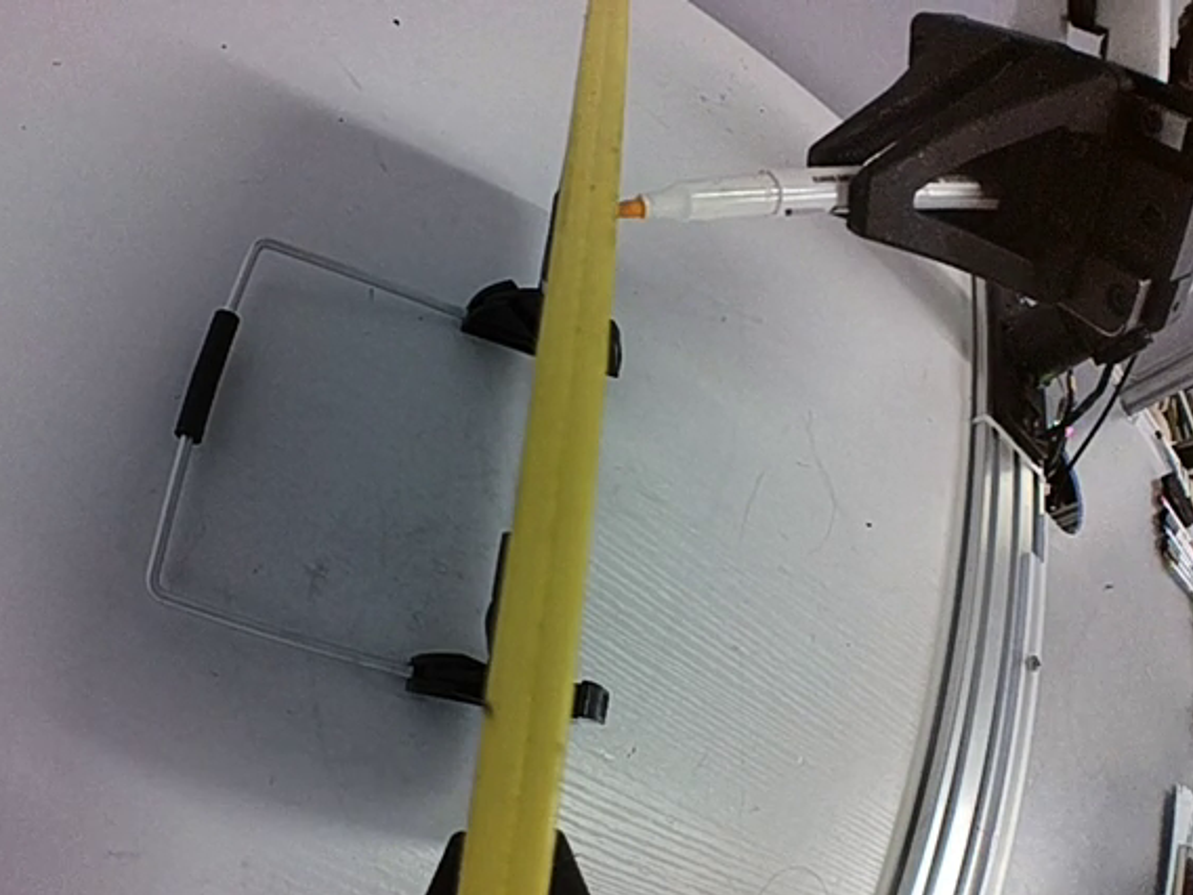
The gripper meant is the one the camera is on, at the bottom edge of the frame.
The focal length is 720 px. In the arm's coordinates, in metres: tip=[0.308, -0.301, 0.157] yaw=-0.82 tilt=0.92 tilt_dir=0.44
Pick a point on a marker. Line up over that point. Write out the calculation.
Marker: at (776, 190)
Spot straight below the gripper: (350, 811)
Gap right in the image ~ 0.042 m
Gap up in the image ~ 0.114 m
Image right, in the arm's axes = (cos(yaw), sin(yaw)) = (cos(-0.82), sin(-0.82)) = (0.682, -0.731)
Image up, in the arm's axes = (-sin(yaw), cos(yaw)) = (0.731, 0.682)
Move = gap right * image right + gap up * image up = 0.042 * (0.682, -0.731) + 0.114 * (0.731, 0.682) = (0.112, 0.047) m
Goal = tip + move = (0.308, -0.301) + (0.112, 0.047) = (0.420, -0.254) m
Distance to move = sqrt(0.112**2 + 0.047**2) = 0.121 m
Lined up to begin with (within 0.02 m)? 0.121 >= 0.02, so no
